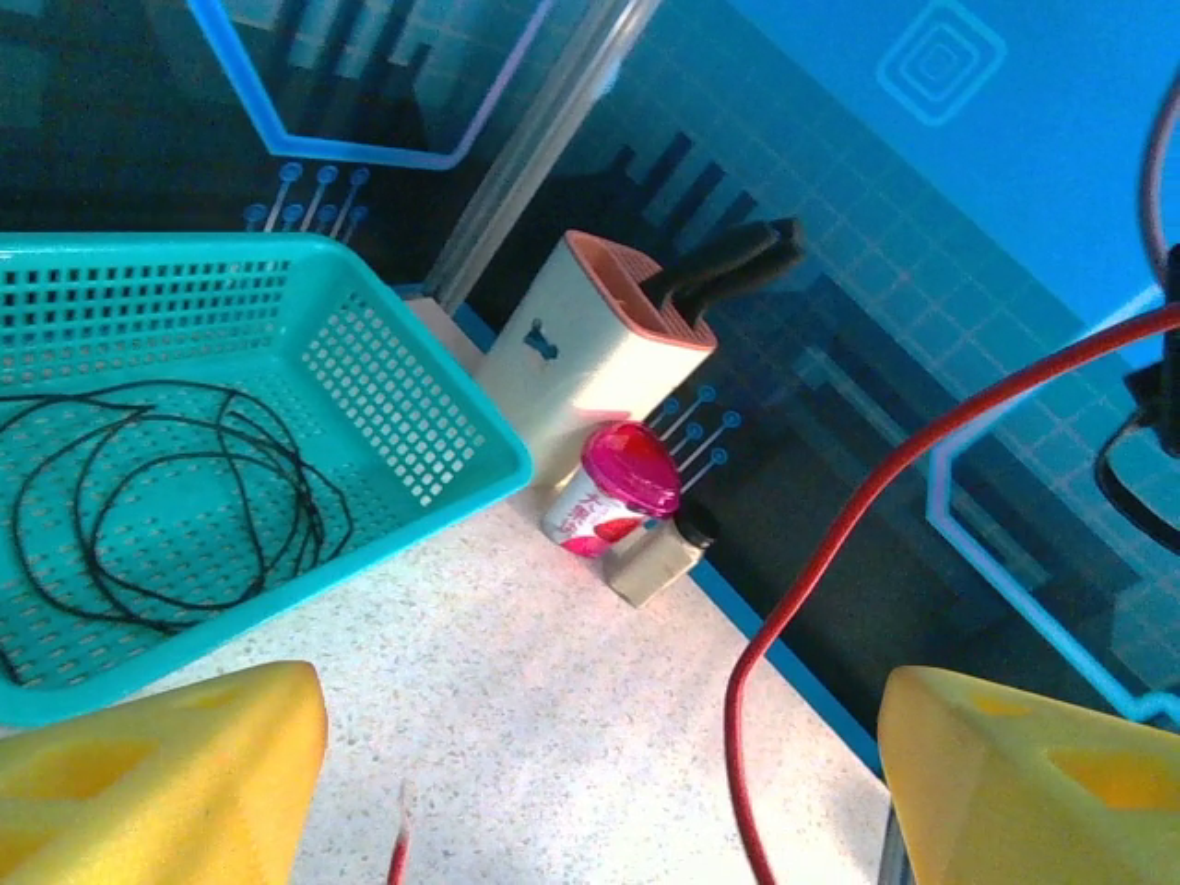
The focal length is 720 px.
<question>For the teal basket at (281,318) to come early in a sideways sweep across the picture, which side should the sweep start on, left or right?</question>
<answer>Left</answer>
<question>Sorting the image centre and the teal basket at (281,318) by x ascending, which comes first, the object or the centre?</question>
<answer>The object</answer>
